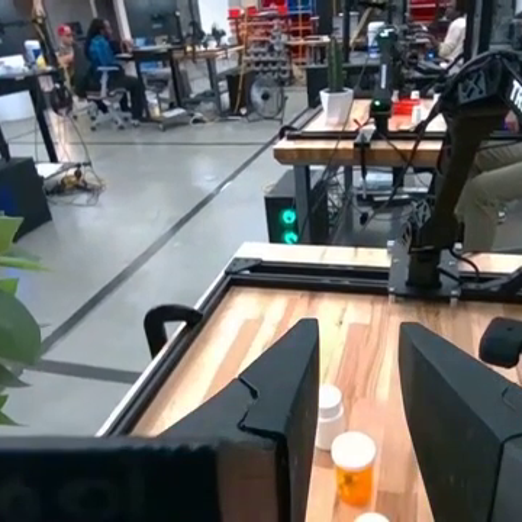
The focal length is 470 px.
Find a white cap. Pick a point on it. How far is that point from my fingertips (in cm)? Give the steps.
Where the fingertips would meet: pixel (365, 347), depth ≈ 11.0 cm
White cap: pixel (353, 444), depth ≈ 48.9 cm
Ahead = object depth - fingertip depth = 48.9 - 11.0 = 37.9 cm
Right of the fingertips ≈ 2.2 cm
Down from the fingertips ≈ 16.8 cm
Straight-line distance = sqrt(ahead^2 + right^2 + down^2) = sqrt(37.9^2 + 2.2^2 + 16.8^2) = 41.5 cm
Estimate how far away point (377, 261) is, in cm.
95.5
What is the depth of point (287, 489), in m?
0.071
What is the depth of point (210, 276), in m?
2.770
